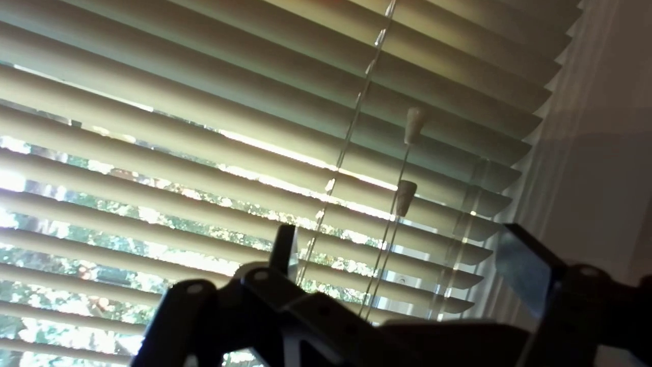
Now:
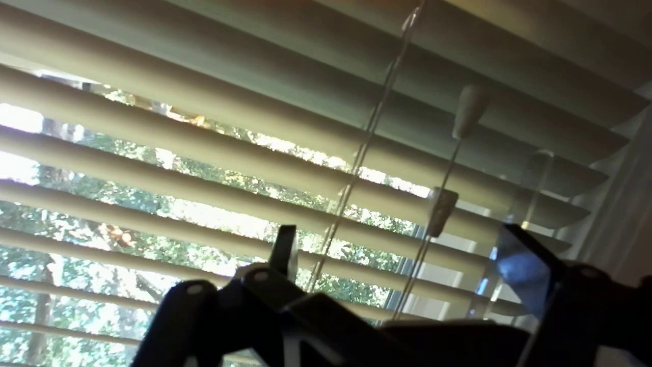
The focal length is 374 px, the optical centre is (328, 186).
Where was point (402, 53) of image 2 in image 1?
[365, 87]
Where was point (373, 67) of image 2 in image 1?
[346, 96]
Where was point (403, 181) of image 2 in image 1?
[372, 178]
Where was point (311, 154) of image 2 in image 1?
[306, 158]
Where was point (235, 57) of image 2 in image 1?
[252, 90]
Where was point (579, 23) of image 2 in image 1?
[486, 66]
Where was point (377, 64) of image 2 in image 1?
[348, 95]
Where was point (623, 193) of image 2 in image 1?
[533, 184]
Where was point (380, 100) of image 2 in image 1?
[353, 119]
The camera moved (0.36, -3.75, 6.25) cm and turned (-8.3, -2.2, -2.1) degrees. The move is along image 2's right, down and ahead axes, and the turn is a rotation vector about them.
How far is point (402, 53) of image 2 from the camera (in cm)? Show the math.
In image 1: (365, 87)
Lens distortion: small
With the camera's turn undone = (365, 87) rotated by (8.3, 2.2, 2.1) degrees = (387, 27)
Disparity in y = 27 - 53 = -26 px
Pixels from centre = 27 - 186 = -159 px
Depth = (focal length · move down - pixels from centre · move ahead) / disparity = (374 · (-3.75) - (-159) · 6.25) / (-26) = (-1402.5 - (-993.75)) / (-26) = -408.75 / (-26) = 15.7 cm
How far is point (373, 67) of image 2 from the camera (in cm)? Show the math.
In image 1: (346, 96)
Lens distortion: small
With the camera's turn undone = (346, 96) rotated by (8.3, 2.2, 2.1) degrees = (366, 37)
Disparity in y = 37 - 67 = -30 px
Pixels from centre = 37 - 186 = -149 px
Depth = (focal length · move down - pixels from centre · move ahead) / disparity = (374 · (-3.75) - (-149) · 6.25) / (-30) = (-1402.5 - (-931.25)) / (-30) = -471.25 / (-30) = 15.7 cm
